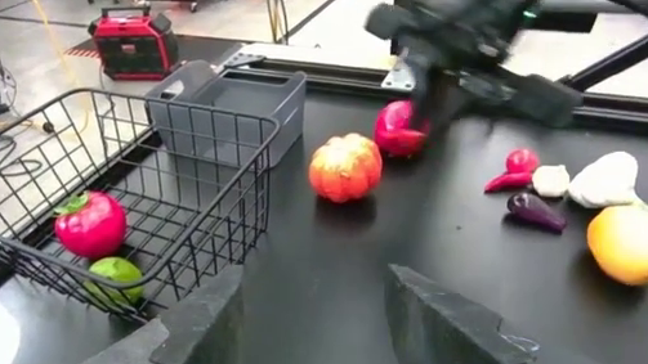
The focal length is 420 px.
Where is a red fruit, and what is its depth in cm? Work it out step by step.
Position in the image: (89, 224)
Edge pixels: (90, 192), (90, 259)
Apparent size = 259 - 192 = 67 px
True size ≈ 6.9 cm
Distance from the camera = focal length * true size / apparent size = 420 * 6.9 / 67 = 43.3 cm
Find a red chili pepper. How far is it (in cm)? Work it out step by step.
Position in the image: (522, 160)
Edge pixels: (506, 161), (537, 159)
Apparent size = sqrt((537 - 506)^2 + (161 - 159)^2) = 31 px
True size ≈ 3.4 cm
Distance from the camera = focal length * true size / apparent size = 420 * 3.4 / 31 = 46.1 cm
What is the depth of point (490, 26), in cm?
30.3
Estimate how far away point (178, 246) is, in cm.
28.3
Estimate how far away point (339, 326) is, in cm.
36.6
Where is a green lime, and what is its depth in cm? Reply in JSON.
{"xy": [112, 264], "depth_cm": 37.6}
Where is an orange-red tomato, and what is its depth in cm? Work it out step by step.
Position in the image: (347, 162)
Edge pixels: (310, 176), (380, 160)
Apparent size = sqrt((380 - 310)^2 + (176 - 160)^2) = 72 px
True size ≈ 8.0 cm
Distance from the camera = focal length * true size / apparent size = 420 * 8.0 / 72 = 46.7 cm
